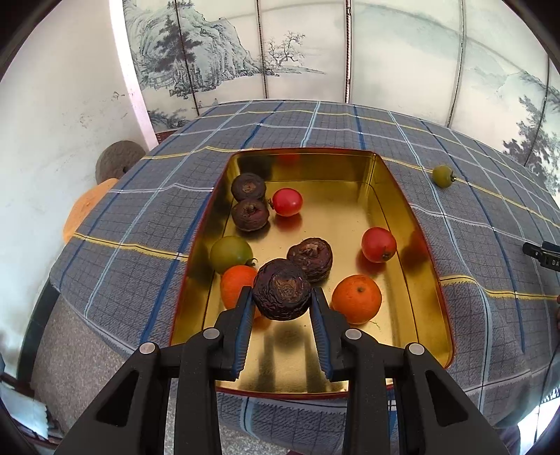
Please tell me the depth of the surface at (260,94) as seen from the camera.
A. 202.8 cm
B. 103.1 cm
B
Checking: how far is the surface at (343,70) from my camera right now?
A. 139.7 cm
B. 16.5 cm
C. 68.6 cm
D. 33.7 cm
C
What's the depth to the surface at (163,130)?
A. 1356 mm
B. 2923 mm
A
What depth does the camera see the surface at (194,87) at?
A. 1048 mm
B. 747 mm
A
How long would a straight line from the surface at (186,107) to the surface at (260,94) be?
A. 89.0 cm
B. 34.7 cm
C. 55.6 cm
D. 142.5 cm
C
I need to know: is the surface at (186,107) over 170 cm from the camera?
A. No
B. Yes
A
